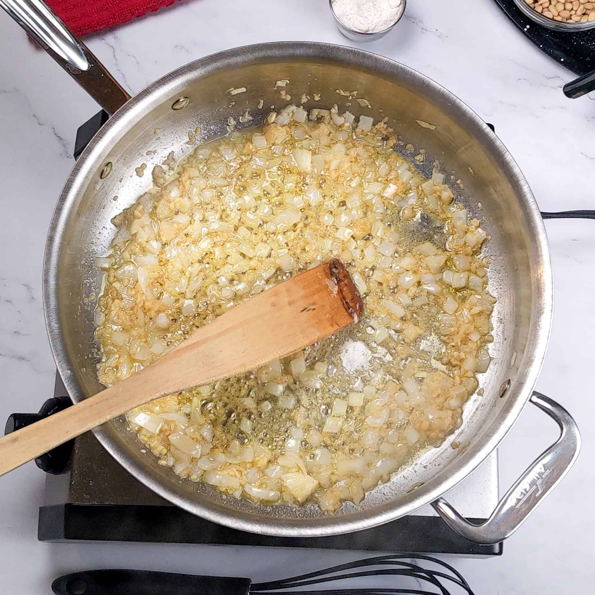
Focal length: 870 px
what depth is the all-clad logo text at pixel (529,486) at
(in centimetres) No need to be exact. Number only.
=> 52
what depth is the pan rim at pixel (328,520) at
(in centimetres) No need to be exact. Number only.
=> 52
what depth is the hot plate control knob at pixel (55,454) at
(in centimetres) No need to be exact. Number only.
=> 54
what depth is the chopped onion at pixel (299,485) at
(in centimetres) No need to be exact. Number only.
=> 57
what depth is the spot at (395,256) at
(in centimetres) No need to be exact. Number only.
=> 61
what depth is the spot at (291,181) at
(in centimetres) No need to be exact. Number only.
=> 62
